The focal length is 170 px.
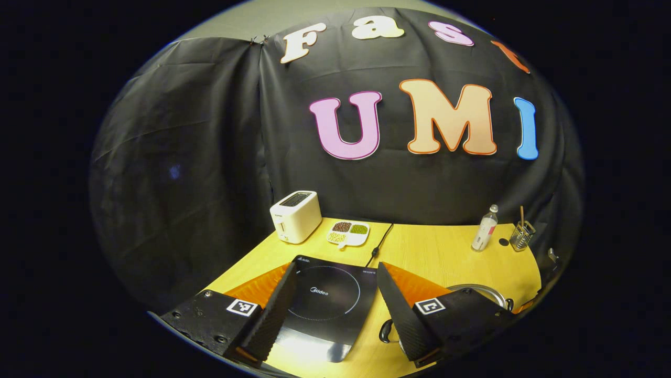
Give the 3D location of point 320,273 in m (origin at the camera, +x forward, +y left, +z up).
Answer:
(0.379, 0.037, -0.230)

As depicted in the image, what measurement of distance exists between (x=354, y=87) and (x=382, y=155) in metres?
0.299

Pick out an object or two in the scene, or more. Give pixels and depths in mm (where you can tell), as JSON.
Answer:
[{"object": "wire holder", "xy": [521, 234]}, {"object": "white toaster", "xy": [296, 215], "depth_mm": 533}, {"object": "cooktop", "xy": [327, 304], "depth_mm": 286}, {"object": "pot", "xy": [496, 295]}, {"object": "clear bottle", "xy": [485, 228]}, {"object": "black cord", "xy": [375, 251]}]

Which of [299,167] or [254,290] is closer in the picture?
[254,290]

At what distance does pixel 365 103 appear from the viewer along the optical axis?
481mm

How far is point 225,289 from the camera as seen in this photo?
0.335 meters

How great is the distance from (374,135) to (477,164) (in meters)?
0.394

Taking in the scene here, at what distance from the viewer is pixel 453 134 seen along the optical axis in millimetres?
411

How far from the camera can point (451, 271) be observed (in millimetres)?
346

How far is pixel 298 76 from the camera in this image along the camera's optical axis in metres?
0.552

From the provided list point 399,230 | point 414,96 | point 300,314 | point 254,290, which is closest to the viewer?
point 254,290

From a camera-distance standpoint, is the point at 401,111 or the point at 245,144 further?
the point at 245,144

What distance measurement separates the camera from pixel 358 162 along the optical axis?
23.24 inches

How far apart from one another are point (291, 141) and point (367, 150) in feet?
1.137

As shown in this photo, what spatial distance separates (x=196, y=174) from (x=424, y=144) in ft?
2.691

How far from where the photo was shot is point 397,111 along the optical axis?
458 millimetres

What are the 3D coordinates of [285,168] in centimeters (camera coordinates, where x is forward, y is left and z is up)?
(75.2, 23.0, 13.1)

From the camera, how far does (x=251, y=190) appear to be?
2.406ft
